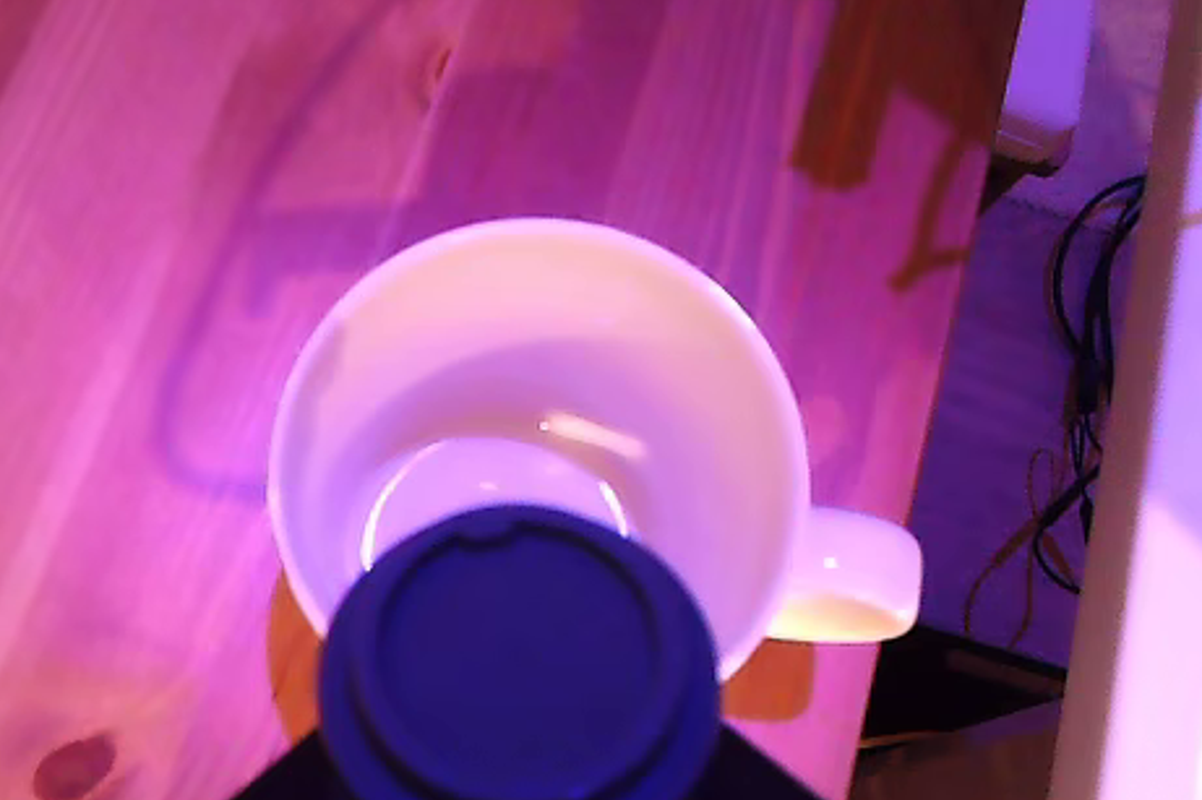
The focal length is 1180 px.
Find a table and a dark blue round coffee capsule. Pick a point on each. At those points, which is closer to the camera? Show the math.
Table: at (16, 207), depth ≈ 26.8 cm
Dark blue round coffee capsule: at (520, 689), depth ≈ 8.6 cm
Compare the depths: 8.6 < 26.8
Closer to the camera: dark blue round coffee capsule
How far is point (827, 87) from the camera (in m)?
0.29
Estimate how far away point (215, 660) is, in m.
0.24
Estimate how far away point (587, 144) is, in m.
0.28
